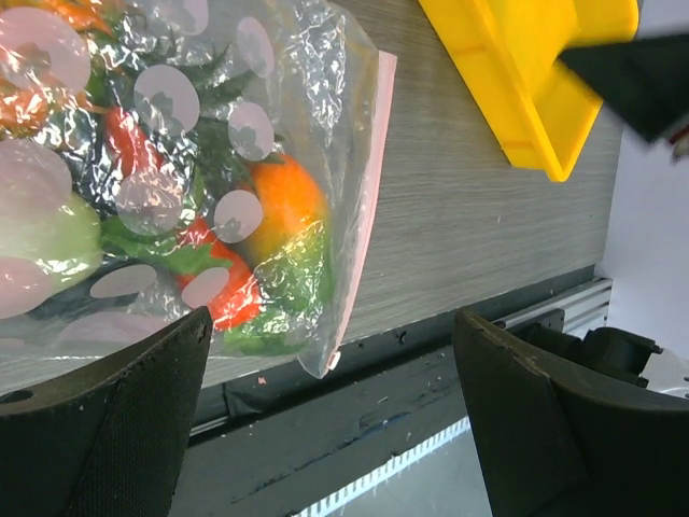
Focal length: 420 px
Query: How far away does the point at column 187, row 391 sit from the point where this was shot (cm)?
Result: 12.1 centimeters
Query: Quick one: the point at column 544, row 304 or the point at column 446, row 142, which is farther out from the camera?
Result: the point at column 544, row 304
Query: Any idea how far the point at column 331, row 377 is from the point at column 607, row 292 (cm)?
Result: 64.0 centimeters
